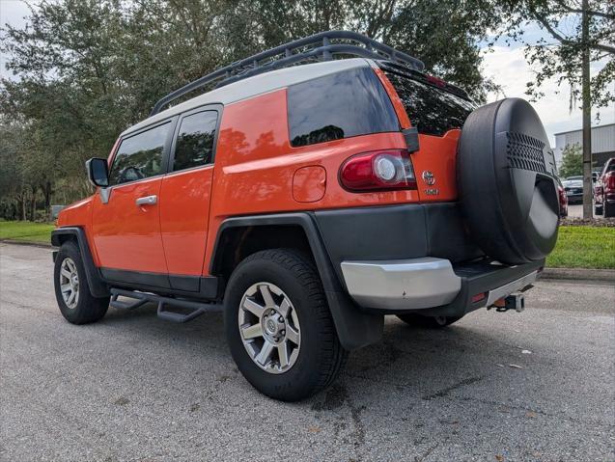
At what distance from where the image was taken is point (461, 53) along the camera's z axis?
10.0 meters

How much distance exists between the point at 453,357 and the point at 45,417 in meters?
2.78

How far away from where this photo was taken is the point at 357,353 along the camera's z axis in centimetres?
356

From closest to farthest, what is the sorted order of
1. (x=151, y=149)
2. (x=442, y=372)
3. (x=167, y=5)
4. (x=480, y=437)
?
(x=480, y=437), (x=442, y=372), (x=151, y=149), (x=167, y=5)

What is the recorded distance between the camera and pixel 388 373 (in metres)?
3.14

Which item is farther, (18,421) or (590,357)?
(590,357)

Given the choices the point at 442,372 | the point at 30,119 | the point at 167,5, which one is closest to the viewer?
the point at 442,372

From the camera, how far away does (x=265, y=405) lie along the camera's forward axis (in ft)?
8.96

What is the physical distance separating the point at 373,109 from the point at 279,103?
71cm

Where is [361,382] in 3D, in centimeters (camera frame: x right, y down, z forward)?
(36, 101, 301)

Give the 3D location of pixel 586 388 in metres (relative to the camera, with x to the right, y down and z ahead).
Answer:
(1.78, 1.00, 2.87)

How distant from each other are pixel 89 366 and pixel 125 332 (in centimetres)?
97

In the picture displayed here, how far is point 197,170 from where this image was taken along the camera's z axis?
3299 mm

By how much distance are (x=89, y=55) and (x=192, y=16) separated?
4523 millimetres

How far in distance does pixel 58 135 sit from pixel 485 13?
528 inches

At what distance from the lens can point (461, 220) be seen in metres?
2.53

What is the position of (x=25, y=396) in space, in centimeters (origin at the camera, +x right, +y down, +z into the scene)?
(-188, 111, 300)

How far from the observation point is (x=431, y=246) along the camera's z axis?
91.4 inches

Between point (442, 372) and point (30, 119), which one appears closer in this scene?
point (442, 372)

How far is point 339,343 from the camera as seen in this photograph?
2.55m

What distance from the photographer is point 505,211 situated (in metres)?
2.39

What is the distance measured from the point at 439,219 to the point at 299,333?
102 centimetres

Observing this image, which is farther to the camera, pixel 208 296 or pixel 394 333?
pixel 394 333
